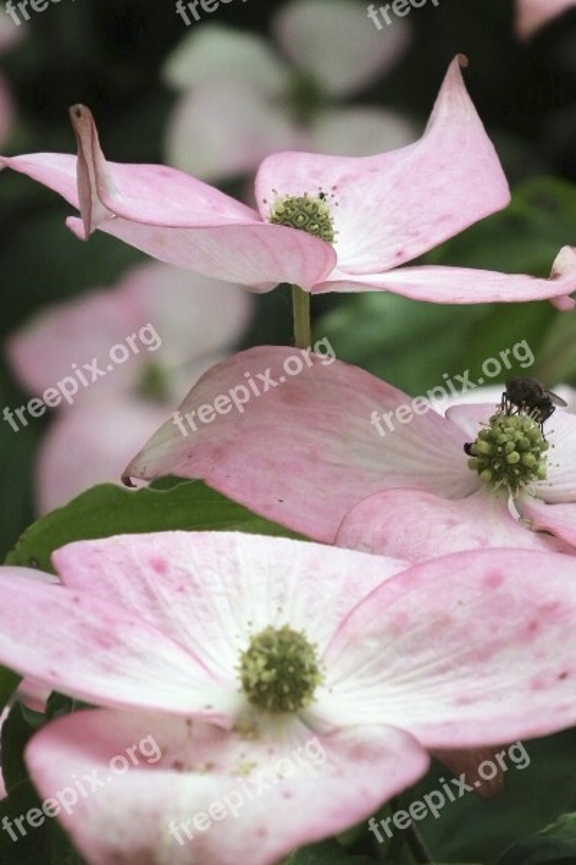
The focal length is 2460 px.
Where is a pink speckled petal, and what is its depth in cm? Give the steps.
Location: (303, 440)
Edges: (162, 428), (464, 454)
Size in the image = sqrt((464 - 162)**2 + (454 - 428)**2) = 303 px
Real size ~ 3.5 cm
Distance from the camera = focal length * real size / size in the image = 2460 * 3.5 / 303 = 28.4 cm
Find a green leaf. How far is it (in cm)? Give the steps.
Location: (136, 516)
Edges: (23, 534), (294, 534)
Size in the image = 294 - 23 = 271 px
Real size ~ 3.1 cm
Distance from the camera = focal length * real size / size in the image = 2460 * 3.1 / 271 = 28.1 cm
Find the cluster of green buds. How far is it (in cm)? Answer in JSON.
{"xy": [510, 451], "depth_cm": 29.9}
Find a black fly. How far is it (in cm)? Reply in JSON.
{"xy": [530, 400], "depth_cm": 30.0}
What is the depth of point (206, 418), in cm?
28.3
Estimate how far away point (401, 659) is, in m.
0.254
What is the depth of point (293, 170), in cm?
34.1
